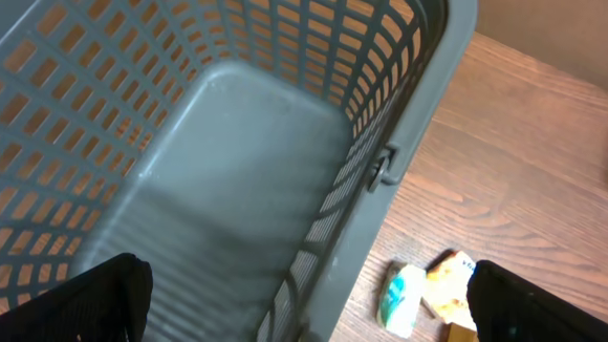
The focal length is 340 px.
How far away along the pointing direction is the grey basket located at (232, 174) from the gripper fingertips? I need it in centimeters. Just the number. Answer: 32.6
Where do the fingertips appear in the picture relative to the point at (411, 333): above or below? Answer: above
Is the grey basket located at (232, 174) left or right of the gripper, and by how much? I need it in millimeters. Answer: left 99
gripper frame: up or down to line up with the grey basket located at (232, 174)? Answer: down
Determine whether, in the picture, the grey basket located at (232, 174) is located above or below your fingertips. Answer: above
